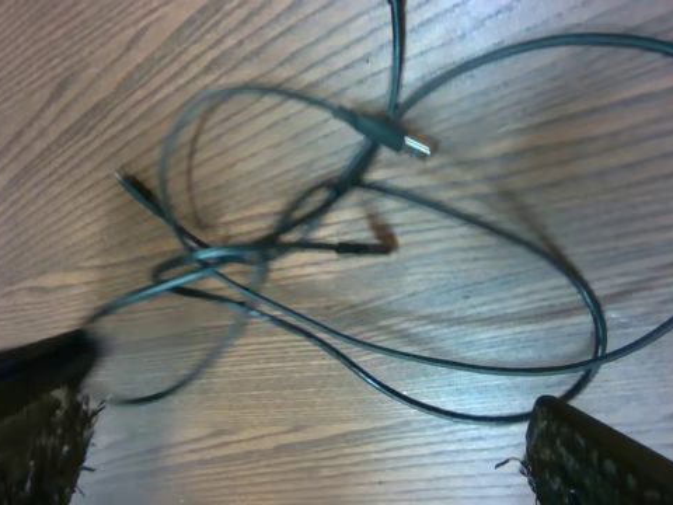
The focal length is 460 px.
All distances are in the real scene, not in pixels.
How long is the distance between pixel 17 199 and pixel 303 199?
0.246 metres

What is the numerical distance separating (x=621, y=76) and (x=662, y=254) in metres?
0.084

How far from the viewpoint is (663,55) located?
189 mm

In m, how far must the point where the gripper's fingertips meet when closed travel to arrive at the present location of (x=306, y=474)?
0.295

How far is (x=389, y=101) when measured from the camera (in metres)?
0.229

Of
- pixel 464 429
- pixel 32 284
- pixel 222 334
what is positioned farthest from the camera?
pixel 32 284

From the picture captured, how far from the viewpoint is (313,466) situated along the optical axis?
348mm

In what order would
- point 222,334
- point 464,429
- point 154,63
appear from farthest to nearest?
point 222,334 → point 464,429 → point 154,63

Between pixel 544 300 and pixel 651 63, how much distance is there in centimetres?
11.7

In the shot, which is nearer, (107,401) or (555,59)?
(555,59)

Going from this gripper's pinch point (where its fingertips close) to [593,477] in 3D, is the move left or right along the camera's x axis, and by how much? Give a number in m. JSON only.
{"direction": "right", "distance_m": 0.049}

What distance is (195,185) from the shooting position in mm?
286

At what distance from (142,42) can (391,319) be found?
221mm

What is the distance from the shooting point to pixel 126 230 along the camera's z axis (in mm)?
319

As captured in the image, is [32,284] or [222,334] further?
[32,284]

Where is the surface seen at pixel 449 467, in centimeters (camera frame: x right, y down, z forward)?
(7.5, 14.3, 30.6)

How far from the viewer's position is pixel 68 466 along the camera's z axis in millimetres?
84

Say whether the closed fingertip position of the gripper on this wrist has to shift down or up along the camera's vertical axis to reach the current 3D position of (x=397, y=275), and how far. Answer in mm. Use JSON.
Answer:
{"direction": "up", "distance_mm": 21}

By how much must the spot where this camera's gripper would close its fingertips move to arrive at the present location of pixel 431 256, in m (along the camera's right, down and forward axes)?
(0.057, -0.033, 0.159)

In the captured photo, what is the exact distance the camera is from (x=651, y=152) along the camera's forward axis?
20.3 centimetres

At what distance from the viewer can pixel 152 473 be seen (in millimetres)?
426

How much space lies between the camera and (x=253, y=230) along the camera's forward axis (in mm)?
284

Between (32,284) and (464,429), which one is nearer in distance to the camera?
(464,429)

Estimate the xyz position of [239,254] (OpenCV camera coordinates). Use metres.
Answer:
(-0.064, 0.001, 0.295)

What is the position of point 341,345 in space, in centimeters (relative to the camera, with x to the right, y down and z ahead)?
(0.3, 6.0, 29.6)

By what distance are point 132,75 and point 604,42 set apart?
0.250 meters

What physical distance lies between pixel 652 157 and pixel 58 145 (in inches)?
13.91
